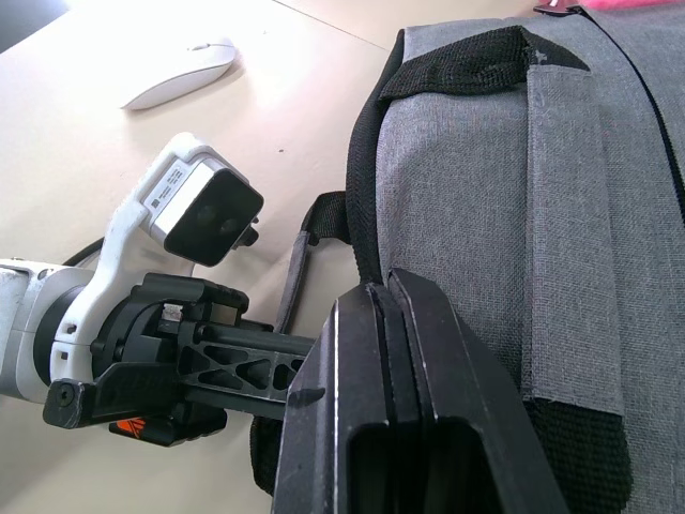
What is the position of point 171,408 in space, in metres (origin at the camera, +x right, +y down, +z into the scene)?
(-0.061, 0.056, 0.147)

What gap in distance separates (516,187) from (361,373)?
0.073 meters

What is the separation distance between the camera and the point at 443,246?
0.349ft

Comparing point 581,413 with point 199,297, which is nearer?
point 581,413

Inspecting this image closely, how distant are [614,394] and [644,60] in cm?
12.1

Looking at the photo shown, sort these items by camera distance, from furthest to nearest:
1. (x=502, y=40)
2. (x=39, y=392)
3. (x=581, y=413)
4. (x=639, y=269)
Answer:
(x=39, y=392) > (x=502, y=40) > (x=639, y=269) > (x=581, y=413)

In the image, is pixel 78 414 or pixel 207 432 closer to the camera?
pixel 78 414

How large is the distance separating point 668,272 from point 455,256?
0.158ft

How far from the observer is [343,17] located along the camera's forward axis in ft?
1.233

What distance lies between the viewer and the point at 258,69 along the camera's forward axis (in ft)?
1.190

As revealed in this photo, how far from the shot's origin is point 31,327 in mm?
162

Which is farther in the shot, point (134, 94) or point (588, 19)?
point (134, 94)

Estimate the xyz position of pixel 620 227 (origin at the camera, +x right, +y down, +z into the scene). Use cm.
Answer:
(6.8, -0.5, 10.4)

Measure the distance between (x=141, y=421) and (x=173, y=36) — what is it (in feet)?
1.326

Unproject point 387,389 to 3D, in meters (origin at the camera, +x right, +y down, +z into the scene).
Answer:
(0.006, 0.020, 0.061)

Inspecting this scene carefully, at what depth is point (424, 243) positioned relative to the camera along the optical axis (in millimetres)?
107

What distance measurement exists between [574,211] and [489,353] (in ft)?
0.168

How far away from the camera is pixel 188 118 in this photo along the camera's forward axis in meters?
0.346

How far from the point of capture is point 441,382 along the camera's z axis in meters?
0.060

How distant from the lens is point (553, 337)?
84 millimetres

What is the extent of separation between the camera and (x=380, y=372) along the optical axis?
6.3 cm

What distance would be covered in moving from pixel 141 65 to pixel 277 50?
0.144 m

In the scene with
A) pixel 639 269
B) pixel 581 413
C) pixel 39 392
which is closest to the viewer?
pixel 581 413
